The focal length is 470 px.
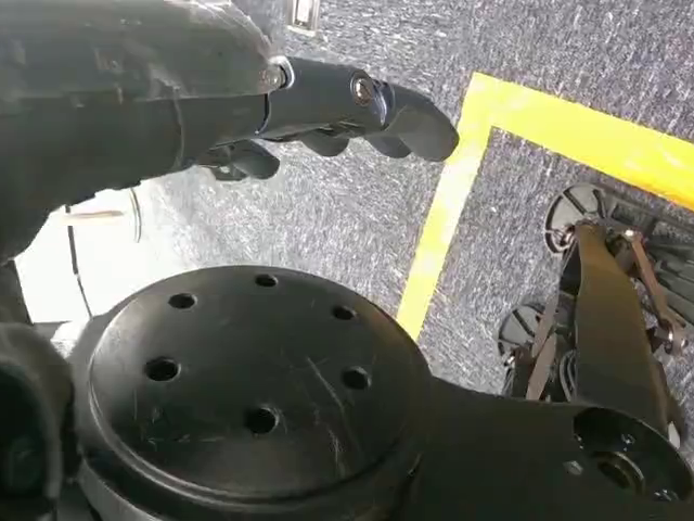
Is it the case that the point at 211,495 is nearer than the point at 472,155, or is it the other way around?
the point at 211,495

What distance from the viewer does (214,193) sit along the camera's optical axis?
1668 mm

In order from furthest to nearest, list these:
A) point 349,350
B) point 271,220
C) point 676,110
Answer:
point 271,220
point 676,110
point 349,350

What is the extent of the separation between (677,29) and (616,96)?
81 millimetres

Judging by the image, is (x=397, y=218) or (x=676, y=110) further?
(x=397, y=218)

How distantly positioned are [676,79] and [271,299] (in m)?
0.542

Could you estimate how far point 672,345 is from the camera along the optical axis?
1.060ft

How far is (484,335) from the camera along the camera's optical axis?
77.6cm

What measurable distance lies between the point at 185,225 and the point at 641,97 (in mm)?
1769

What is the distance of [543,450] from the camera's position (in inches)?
7.81

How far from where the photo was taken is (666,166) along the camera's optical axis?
522 mm

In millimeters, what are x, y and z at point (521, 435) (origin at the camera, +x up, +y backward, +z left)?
(-75, -203, -74)

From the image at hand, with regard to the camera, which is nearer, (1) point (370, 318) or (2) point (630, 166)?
(1) point (370, 318)

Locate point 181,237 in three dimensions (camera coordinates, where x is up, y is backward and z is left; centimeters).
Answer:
(10.4, -206.6, 73.8)

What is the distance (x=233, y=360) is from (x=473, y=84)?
27.13 inches

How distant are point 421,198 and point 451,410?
666 mm

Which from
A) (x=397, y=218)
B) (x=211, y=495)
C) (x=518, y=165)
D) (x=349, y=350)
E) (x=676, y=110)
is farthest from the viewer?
(x=397, y=218)

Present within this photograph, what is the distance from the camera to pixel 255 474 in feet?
0.371

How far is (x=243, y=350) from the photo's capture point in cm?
14.4

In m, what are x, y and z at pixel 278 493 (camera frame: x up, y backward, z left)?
(-0.056, -0.111, 0.017)

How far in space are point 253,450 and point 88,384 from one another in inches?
2.06

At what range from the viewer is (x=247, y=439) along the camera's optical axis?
120 millimetres

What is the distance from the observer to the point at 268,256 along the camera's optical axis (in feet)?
4.530
